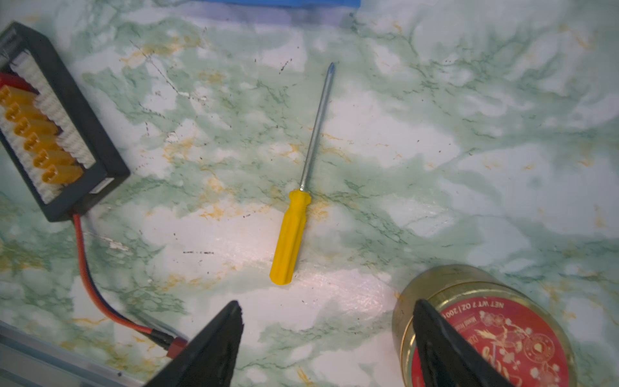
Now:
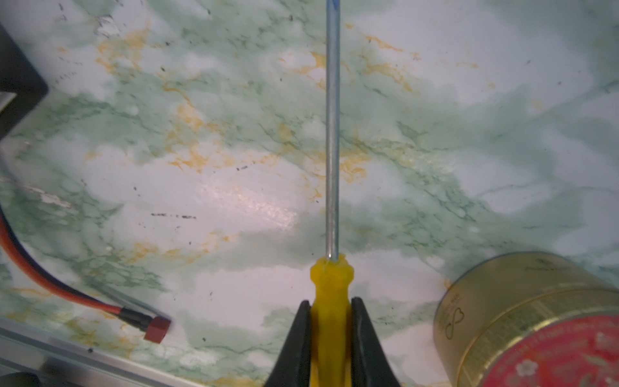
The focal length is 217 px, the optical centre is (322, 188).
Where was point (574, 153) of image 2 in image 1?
[462, 192]
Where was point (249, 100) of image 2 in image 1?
[252, 173]
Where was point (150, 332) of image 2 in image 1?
[172, 349]
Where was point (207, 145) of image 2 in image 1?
[224, 202]
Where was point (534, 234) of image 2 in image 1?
[451, 251]
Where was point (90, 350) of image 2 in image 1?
[119, 374]
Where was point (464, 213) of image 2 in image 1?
[398, 238]
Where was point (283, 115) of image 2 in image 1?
[273, 180]
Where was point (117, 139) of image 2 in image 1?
[167, 201]
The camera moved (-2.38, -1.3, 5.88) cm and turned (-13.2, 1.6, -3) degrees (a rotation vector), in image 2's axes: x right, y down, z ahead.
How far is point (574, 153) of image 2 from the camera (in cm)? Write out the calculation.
In image 1: (462, 192)
Lens distortion: small
Without the rotation = (462, 192) rotated by (13.2, -1.6, 3) degrees = (457, 149)
Shift in x = 457 - 574 = -117 px
Pixels from centre = 457 - 322 = 135 px
Depth = (focal length · move right - pixels from centre · move ahead) / shift = (217 · (-2.38) - 135 · 5.88) / (-117) = (-516.46 - 793.8) / (-117) = -1310.26 / (-117) = 11.2 cm
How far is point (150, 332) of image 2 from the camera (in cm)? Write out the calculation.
In image 1: (172, 349)
Lens distortion: small, but non-square pixels can throw off triangulation
Estimated depth ≈ 14.3 cm
